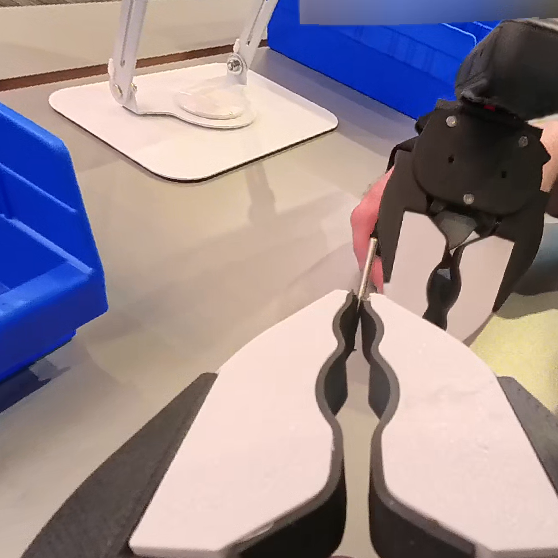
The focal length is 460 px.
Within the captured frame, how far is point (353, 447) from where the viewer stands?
0.725 ft

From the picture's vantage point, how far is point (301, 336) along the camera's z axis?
105 millimetres

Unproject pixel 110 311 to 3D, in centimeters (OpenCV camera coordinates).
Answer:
(-8.8, 2.1, 27.6)

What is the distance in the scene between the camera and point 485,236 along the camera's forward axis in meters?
0.25

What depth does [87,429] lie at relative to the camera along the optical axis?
0.22m

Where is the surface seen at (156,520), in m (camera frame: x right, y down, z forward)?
(-0.017, 0.035, 0.067)

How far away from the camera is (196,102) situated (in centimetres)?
46.5

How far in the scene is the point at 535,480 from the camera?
0.06 m

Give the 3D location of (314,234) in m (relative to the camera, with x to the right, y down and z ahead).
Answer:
(0.032, -0.031, 0.355)

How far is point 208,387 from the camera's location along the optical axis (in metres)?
0.09

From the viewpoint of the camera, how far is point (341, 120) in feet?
1.70

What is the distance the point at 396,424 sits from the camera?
0.254 ft
